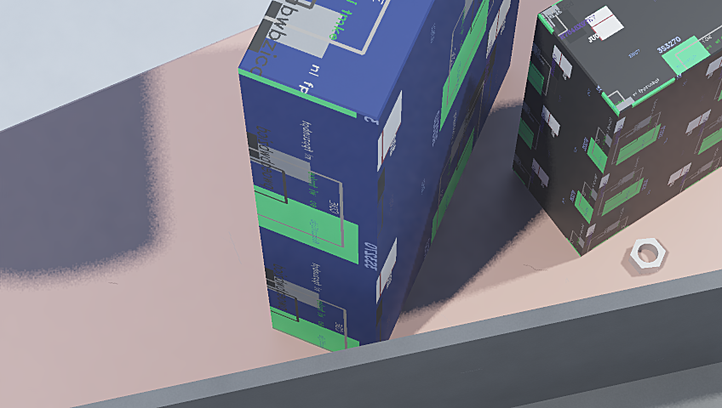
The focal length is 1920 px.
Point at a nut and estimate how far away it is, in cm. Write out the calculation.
Pixel: (650, 246)
Endpoints: (639, 273), (654, 238)
Apparent size = √((654 − 639)² + (273 − 238)²) = 38 px
Actual size ≈ 2.0 cm
Depth = focal length × actual size ÷ apparent size = 1920 × 2.0 ÷ 38 = 101.1 cm
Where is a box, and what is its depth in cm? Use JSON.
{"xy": [362, 148], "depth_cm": 74.0}
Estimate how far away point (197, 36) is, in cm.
209.3
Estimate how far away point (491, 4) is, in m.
0.89
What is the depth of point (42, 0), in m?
2.11
